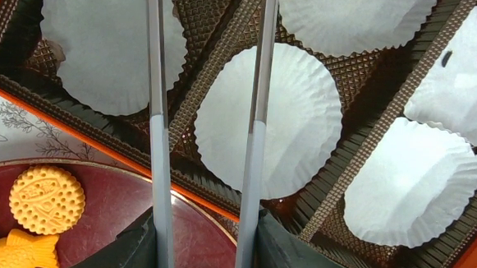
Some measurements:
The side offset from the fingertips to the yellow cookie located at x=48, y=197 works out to 11 centimetres to the left.
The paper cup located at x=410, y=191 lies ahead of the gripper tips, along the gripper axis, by 7 centimetres.
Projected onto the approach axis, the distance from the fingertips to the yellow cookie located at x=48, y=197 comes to 5 centimetres.
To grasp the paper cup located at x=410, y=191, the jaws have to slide right.
